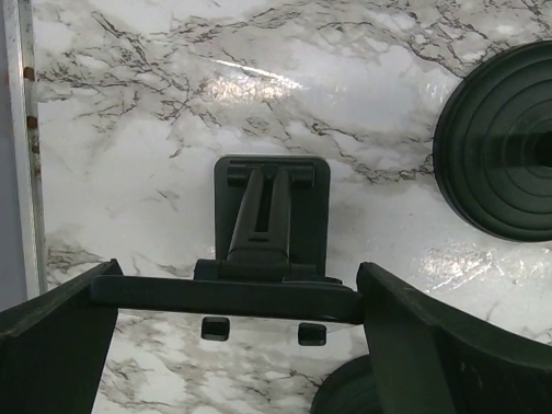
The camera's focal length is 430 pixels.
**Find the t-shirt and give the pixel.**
I don't see the t-shirt anywhere in the frame.

**Give the depth of the point at (447, 365) relative to the camera. Use centimetres. A rough figure will do.**
That's 8 centimetres.

**Give the pixel coordinates of the small black folding stand.**
(271, 215)

**I'm wondering how far the point at (116, 76) is from the point at (357, 209). Use centimetres. A rough figure will do.**
About 17 centimetres, straight-line.

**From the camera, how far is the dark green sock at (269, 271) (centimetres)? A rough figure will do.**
No dark green sock in view, so I can't say.

